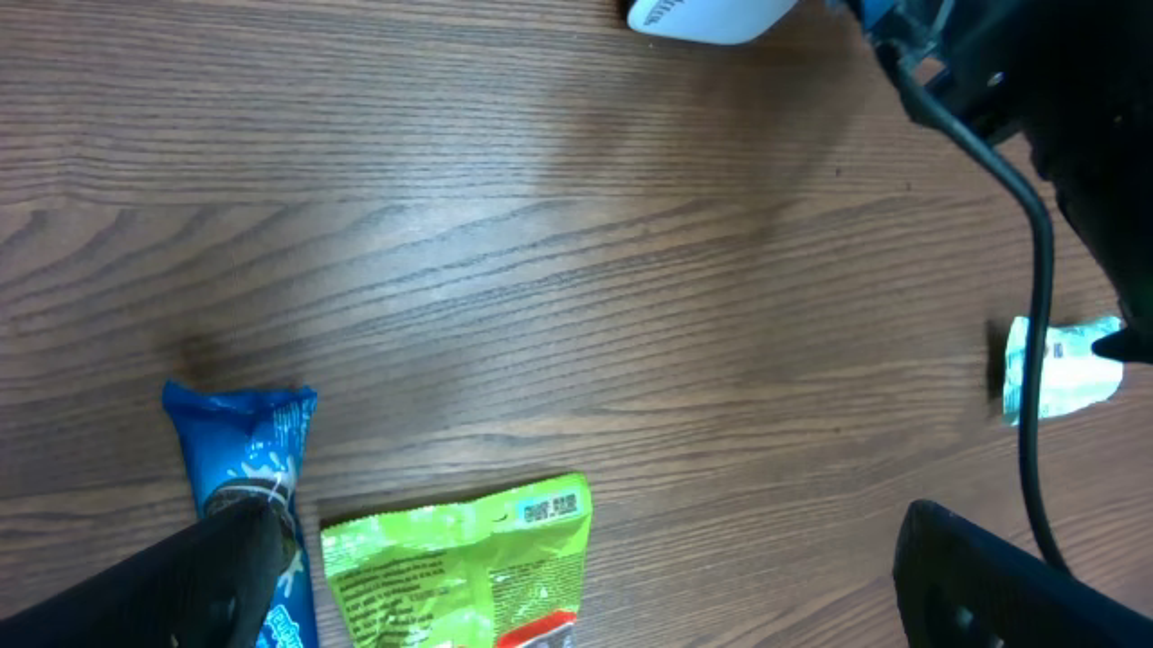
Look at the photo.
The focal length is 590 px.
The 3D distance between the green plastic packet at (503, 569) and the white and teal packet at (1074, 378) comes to 46.2 cm.
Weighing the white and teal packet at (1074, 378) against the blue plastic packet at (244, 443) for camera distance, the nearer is the blue plastic packet.
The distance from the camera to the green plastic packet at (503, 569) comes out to 31.4 cm.
